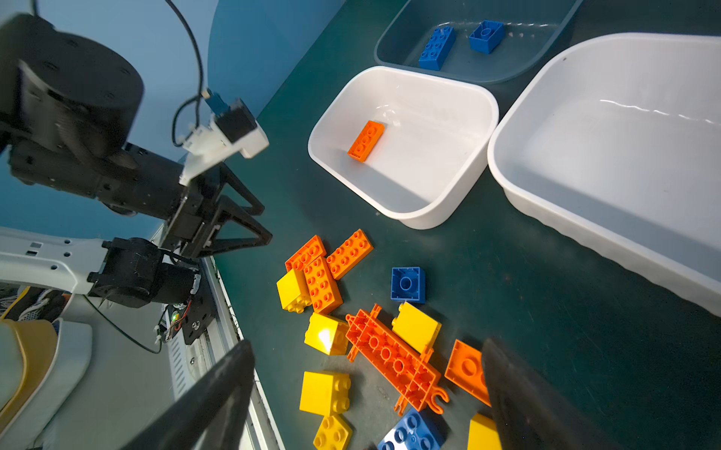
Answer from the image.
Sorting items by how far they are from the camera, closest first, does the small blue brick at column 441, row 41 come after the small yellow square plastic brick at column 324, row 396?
yes
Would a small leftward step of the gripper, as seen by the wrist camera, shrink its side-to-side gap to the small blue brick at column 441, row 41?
no
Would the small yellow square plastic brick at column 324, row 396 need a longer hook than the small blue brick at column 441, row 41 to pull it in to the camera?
no
